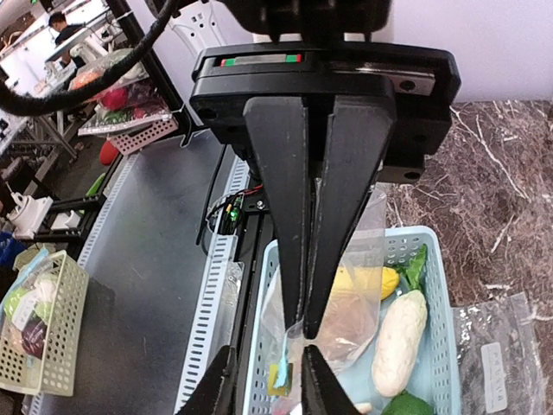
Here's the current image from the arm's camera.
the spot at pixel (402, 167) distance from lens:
12 cm.
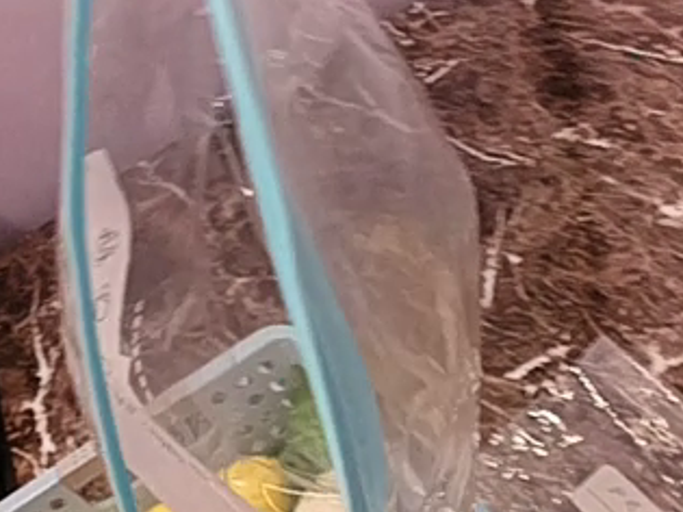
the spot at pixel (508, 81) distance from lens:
60 cm.
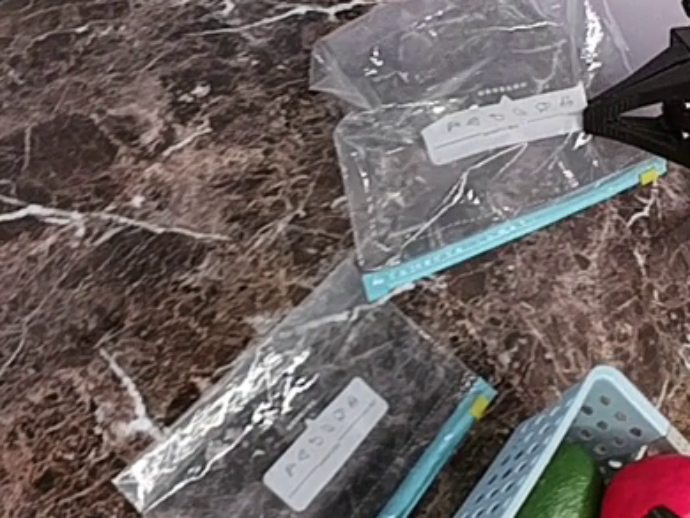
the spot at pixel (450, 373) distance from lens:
38 cm.
